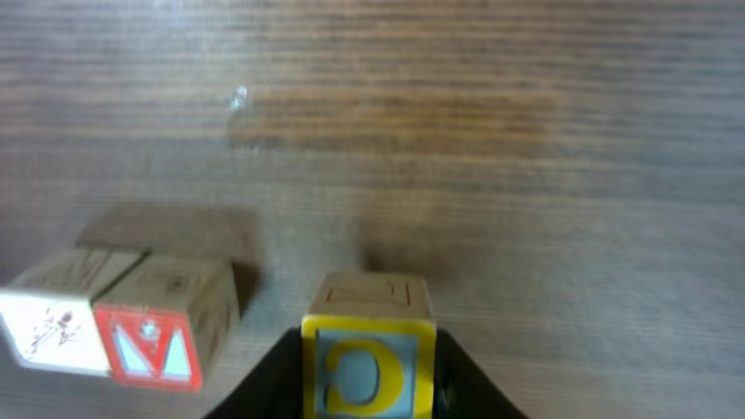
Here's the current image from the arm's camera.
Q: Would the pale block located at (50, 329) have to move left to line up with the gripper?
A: no
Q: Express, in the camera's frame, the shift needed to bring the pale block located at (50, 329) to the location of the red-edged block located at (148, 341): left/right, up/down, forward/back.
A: 1.2 inches right, 0.1 inches down, 0.1 inches back
